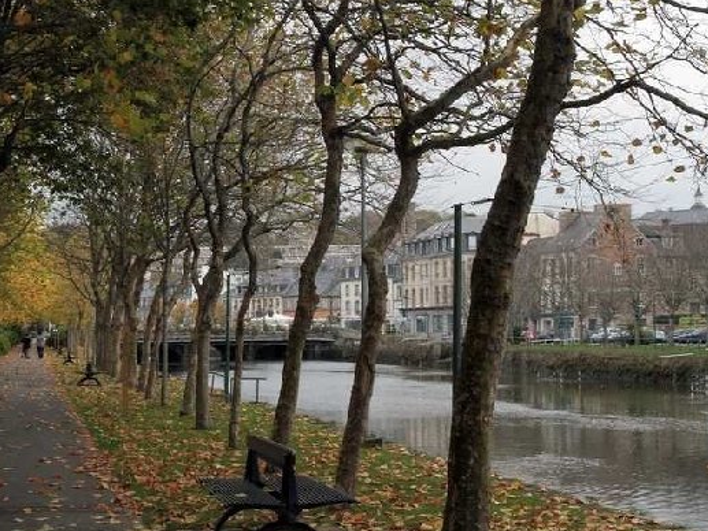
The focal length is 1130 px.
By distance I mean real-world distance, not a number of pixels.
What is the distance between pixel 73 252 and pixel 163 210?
87.0 feet

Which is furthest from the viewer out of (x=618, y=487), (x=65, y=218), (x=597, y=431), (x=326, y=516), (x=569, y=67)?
(x=65, y=218)

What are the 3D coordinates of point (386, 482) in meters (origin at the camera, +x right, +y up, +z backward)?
(0.42, -2.79, -14.44)

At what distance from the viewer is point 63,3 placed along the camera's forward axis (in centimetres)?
1516

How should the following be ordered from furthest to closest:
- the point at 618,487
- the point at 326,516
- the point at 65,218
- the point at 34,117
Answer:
the point at 65,218, the point at 34,117, the point at 618,487, the point at 326,516

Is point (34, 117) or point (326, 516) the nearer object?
point (326, 516)

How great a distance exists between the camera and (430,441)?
77.6 feet

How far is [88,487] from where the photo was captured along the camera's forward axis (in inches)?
501

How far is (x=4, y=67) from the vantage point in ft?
57.8

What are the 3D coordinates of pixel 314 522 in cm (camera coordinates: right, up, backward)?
(-38, -245, -1073)

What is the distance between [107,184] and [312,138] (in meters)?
4.54

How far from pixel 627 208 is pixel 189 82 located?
26.4ft

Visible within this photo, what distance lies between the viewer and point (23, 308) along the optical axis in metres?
65.6

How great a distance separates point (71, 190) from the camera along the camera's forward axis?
23.2 meters

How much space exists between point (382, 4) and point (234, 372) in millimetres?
7464

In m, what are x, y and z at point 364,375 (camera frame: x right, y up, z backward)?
(0.11, -1.12, -11.44)

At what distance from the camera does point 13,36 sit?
17.1 m

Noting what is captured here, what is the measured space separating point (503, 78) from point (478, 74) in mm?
1700

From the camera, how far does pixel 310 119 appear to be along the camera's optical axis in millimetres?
19313

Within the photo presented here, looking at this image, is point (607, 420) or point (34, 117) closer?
point (34, 117)

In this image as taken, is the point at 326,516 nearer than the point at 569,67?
No

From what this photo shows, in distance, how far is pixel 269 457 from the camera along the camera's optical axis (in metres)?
9.27

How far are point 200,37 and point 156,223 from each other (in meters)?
12.1
